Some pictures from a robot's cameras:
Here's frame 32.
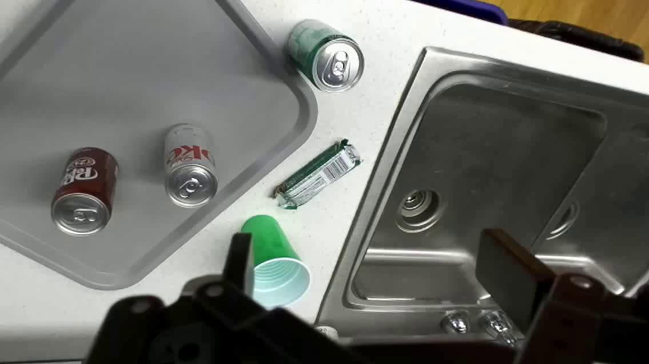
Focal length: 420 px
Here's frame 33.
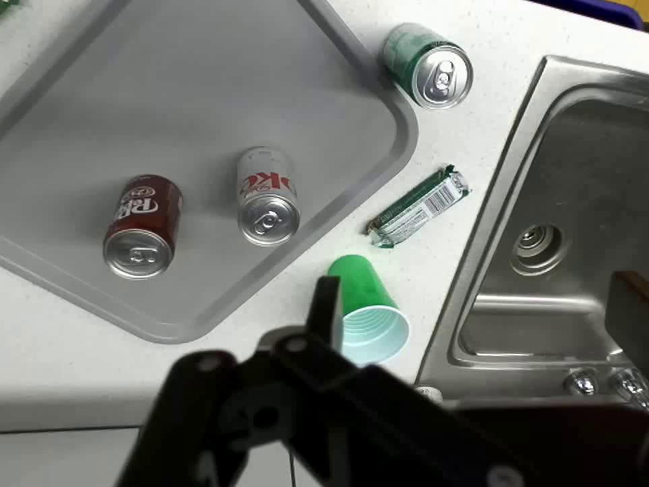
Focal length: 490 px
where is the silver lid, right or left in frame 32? Left
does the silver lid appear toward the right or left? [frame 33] Left
